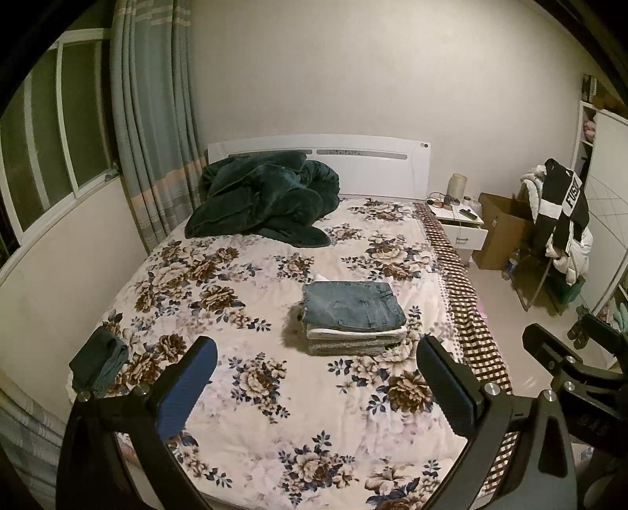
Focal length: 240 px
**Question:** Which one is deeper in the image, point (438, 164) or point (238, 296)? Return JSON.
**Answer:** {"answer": "point (438, 164)"}

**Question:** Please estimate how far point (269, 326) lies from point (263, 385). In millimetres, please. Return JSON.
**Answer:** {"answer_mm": 244}

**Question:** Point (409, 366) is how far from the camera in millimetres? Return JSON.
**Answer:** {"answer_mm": 724}

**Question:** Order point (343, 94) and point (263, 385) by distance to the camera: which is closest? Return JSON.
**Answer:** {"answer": "point (263, 385)"}

